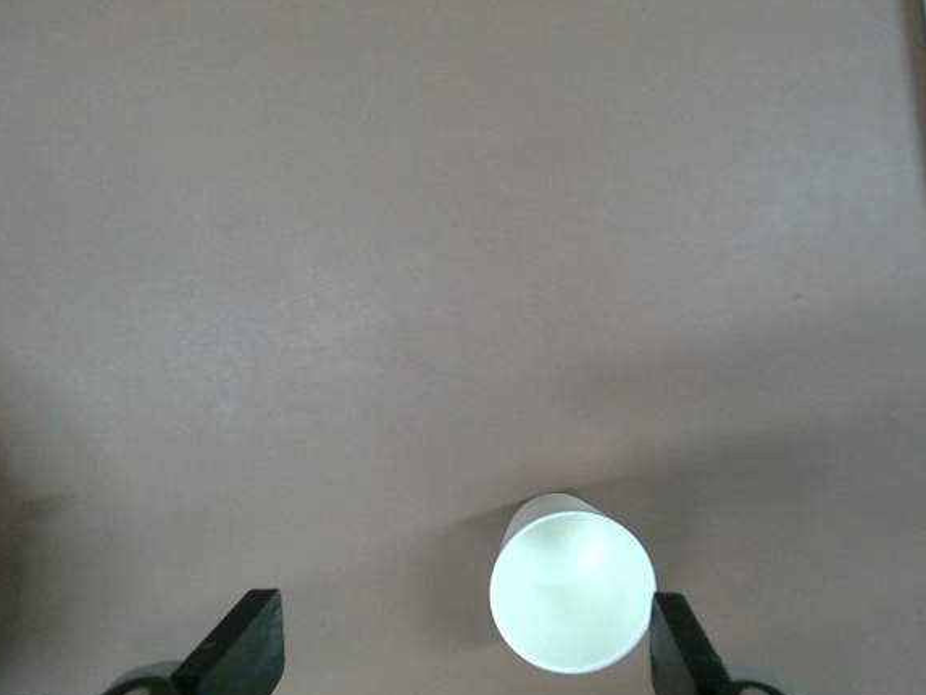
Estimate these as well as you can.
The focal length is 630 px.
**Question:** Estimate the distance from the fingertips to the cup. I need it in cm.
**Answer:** approx. 21.5 cm

